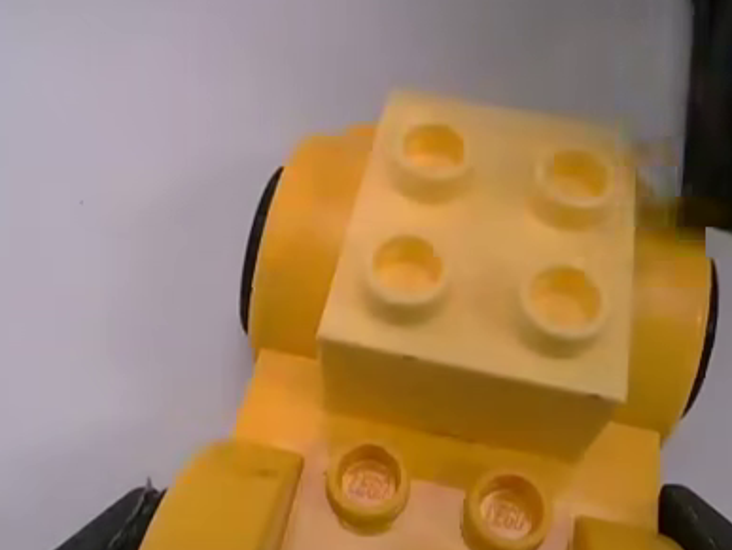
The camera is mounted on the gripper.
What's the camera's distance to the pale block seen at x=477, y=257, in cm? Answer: 7.5 centimeters
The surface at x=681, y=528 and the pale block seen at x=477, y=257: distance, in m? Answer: 0.037 meters
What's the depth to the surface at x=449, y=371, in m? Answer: 0.071 meters
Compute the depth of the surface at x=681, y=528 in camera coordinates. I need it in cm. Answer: 7.8 centimeters
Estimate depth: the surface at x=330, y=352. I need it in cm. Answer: 7.4 centimeters
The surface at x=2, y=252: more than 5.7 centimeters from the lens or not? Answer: Yes
